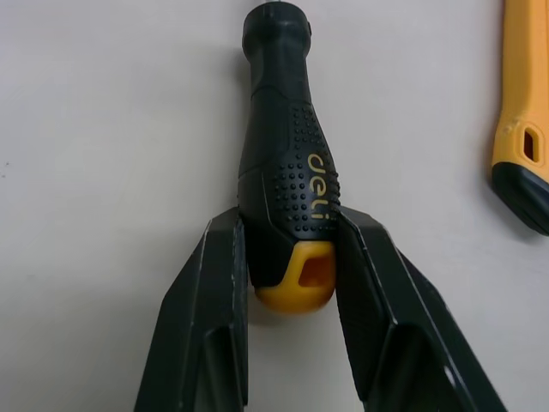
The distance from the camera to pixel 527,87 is 128 millimeters.
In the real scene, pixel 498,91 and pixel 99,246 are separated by 159 millimeters, point to point.
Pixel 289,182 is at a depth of 84 millimeters.
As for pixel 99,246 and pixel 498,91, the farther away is pixel 498,91.
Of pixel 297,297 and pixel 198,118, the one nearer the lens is pixel 297,297.
